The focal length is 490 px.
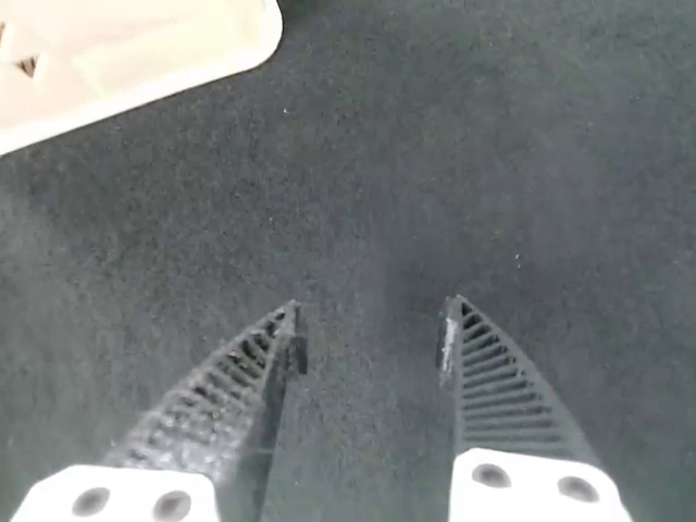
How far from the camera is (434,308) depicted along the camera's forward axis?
0.166 m

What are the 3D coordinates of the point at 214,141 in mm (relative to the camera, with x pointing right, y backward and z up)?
(-48, -185, 42)

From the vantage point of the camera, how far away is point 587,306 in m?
0.164

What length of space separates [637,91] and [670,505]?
137 millimetres

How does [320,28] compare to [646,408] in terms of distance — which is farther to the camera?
[320,28]

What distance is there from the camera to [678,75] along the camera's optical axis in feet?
0.579

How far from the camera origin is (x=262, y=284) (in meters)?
0.172

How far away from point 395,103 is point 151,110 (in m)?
0.093

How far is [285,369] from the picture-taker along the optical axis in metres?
0.113

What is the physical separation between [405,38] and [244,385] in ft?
0.480

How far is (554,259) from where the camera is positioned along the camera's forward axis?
16.7 centimetres

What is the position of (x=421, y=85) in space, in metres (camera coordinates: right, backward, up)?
(0.030, -0.183, 0.063)

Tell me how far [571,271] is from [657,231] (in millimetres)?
32

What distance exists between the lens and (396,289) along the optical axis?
16.9 centimetres

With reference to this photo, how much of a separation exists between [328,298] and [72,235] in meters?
0.098

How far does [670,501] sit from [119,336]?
0.185 m

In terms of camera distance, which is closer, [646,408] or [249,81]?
[646,408]

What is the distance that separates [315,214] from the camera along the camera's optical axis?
0.176 meters

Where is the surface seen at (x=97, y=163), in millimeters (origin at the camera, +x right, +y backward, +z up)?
(-92, -187, 34)

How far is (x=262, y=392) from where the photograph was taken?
98mm

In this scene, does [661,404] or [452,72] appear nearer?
[661,404]
